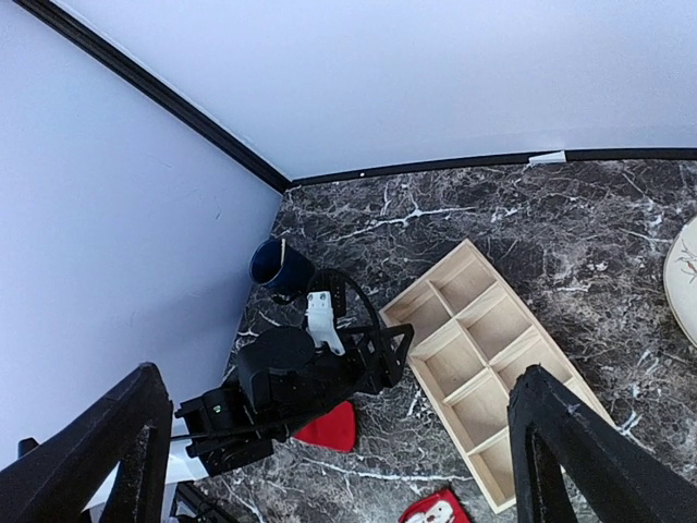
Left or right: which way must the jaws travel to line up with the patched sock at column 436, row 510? Right.
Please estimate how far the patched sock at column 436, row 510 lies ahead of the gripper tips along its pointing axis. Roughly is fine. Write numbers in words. Ten centimetres.
